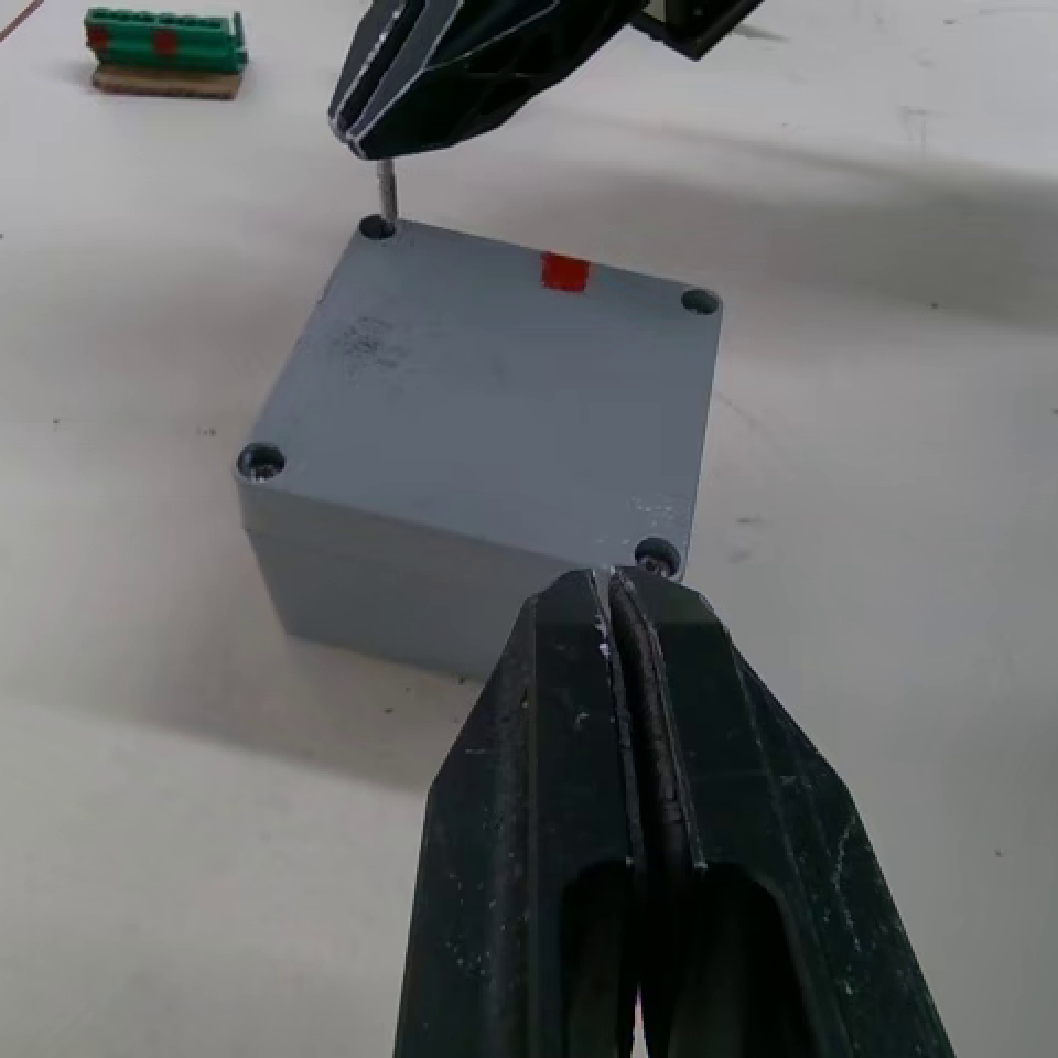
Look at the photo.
Between the grey lid at (479, 397) and the grey box at (380, 591), the distance is 3.8 centimeters.
The breadth of the grey lid at (479, 397) is about 7.2 centimeters.
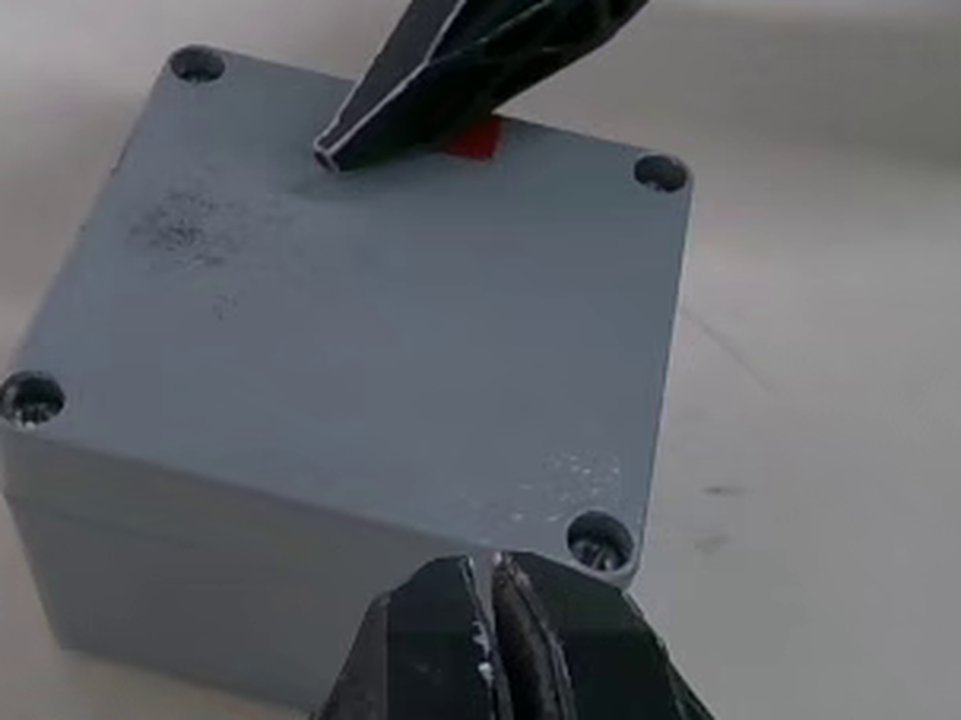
The breadth of the lid at (350, 321) is about 7.2 centimeters.
